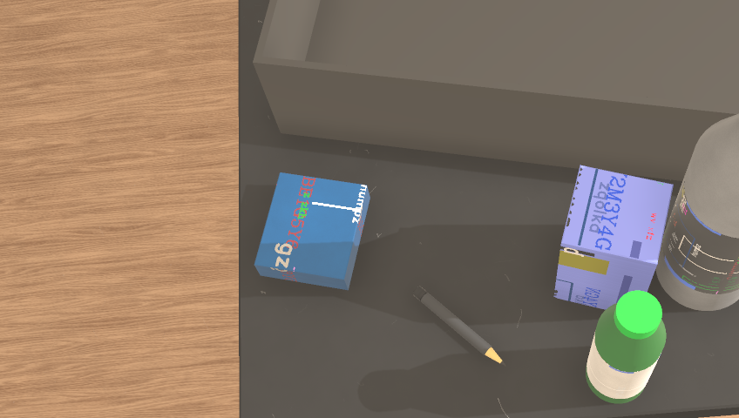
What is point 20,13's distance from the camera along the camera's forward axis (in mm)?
2016

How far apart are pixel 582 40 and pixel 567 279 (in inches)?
10.11

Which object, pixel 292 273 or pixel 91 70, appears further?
pixel 91 70

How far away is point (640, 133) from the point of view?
32.88 inches

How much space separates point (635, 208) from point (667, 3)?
29.1 centimetres

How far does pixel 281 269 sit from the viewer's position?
874 millimetres

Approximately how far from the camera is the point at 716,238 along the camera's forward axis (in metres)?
0.721

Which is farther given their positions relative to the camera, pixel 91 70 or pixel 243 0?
pixel 91 70

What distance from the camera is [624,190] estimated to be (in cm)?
76.8

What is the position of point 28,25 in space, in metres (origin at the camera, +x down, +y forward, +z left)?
(-0.351, 2.001, 0.653)

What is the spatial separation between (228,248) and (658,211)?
109.6 centimetres

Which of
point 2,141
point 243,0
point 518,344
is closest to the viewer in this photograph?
point 518,344

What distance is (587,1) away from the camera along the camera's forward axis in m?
0.977

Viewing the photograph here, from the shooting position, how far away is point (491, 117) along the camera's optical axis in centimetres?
85.8

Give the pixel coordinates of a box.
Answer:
(611,237)

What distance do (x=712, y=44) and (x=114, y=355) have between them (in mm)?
1117

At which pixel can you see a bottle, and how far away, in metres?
(626, 347), 0.714 metres

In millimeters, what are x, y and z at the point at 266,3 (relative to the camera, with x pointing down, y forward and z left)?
(-201, 1021, 101)

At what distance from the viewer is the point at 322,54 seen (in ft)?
3.235
